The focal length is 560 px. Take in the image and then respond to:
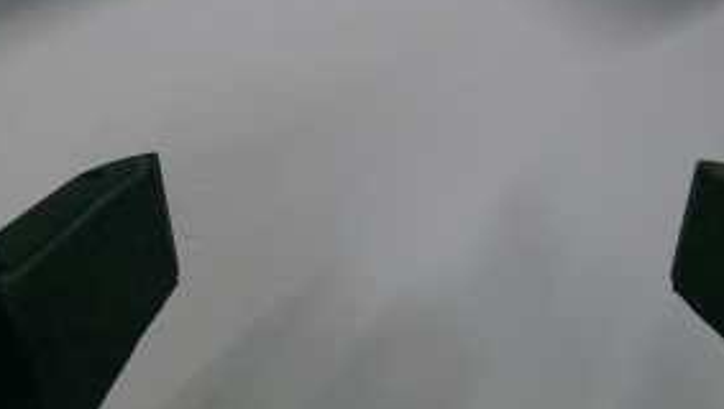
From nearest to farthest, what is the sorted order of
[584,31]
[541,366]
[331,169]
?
[541,366], [331,169], [584,31]

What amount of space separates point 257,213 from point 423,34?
8.4cm

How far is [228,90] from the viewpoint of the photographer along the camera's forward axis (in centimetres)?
16.8

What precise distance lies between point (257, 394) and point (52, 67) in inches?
4.66

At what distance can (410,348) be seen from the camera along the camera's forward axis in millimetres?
130

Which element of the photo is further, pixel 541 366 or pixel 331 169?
pixel 331 169

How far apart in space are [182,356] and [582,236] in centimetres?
10.4

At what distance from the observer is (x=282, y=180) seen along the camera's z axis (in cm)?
15.2

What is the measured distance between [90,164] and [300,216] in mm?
59

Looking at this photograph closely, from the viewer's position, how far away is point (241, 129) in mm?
161

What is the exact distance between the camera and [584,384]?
0.414 ft

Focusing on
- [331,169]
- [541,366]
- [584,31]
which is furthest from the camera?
[584,31]

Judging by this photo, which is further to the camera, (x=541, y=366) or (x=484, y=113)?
(x=484, y=113)

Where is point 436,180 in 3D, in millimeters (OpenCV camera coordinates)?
(21, -7, 154)

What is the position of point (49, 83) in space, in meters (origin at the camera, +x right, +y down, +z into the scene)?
(-0.092, -0.036, 0.167)

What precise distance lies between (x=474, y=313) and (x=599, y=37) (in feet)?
0.367

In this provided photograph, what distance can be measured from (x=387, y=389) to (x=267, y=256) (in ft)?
0.144

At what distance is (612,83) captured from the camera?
17.5 cm

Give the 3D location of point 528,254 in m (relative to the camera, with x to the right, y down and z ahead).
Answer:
(0.043, 0.013, 0.143)

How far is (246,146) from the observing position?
158 millimetres

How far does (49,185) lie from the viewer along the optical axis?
149mm

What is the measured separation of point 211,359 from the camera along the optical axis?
12.8 centimetres
